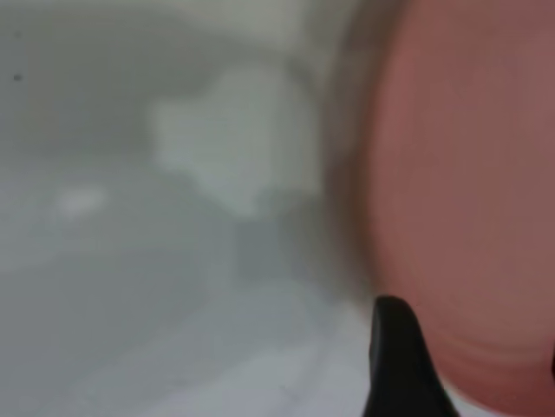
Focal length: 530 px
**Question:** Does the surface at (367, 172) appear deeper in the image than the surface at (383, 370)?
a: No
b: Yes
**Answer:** b

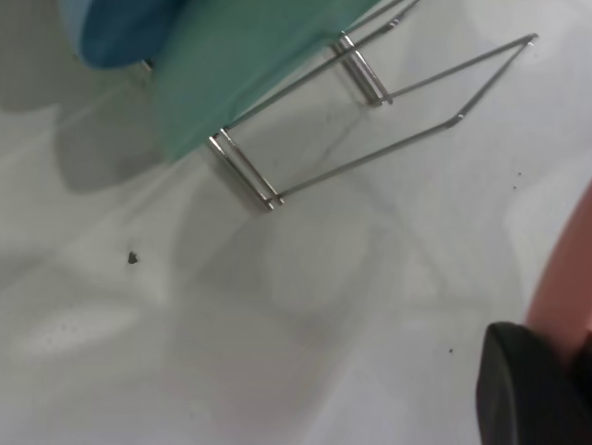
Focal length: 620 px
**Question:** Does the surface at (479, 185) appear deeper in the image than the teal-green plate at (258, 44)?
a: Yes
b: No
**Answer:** a

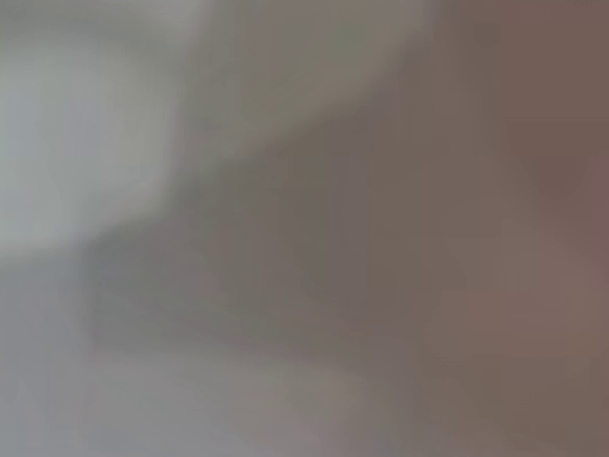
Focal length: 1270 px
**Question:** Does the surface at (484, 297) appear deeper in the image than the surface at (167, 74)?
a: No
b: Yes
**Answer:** b

